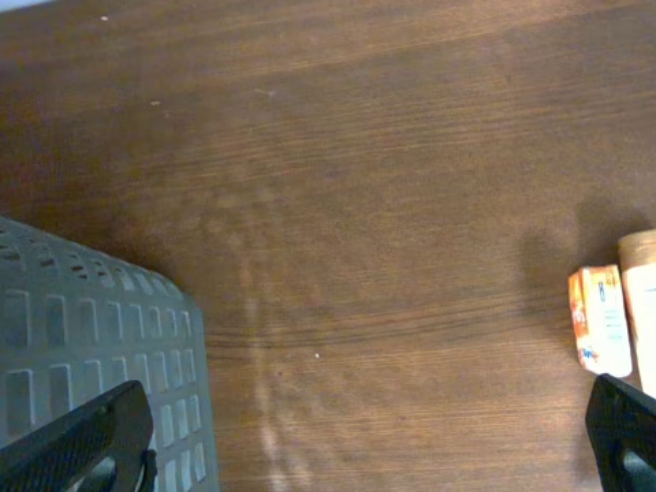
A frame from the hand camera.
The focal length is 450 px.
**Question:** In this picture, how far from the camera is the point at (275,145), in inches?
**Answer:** Approximately 17.2 in.

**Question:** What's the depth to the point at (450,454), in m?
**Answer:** Approximately 0.350 m.

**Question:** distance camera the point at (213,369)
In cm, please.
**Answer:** Approximately 41.4 cm.

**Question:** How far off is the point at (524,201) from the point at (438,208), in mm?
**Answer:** Approximately 74 mm.

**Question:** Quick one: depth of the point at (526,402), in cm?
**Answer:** Approximately 34.1 cm.

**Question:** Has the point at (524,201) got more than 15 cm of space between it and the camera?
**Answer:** Yes.

